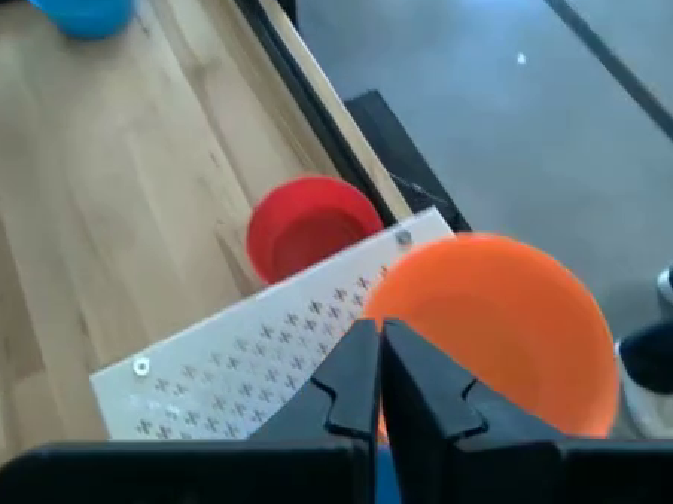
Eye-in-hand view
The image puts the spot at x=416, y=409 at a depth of 7.3 centimetres.
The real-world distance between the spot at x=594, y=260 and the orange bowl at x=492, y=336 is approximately 125.6 centimetres.
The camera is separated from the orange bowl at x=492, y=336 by 24.8 centimetres.
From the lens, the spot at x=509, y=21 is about 167.5 centimetres away.
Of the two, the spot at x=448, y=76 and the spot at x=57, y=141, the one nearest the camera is the spot at x=57, y=141.
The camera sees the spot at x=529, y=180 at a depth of 142.3 centimetres.
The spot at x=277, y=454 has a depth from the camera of 3.5 centimetres.
